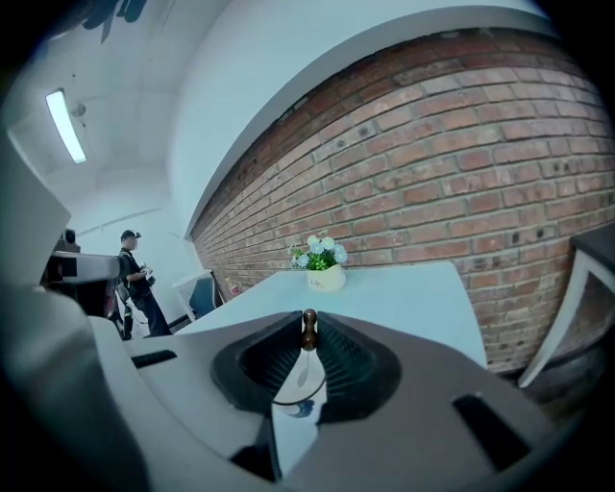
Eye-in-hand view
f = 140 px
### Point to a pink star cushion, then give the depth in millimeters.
There isn't a pink star cushion in this view.

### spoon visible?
Yes

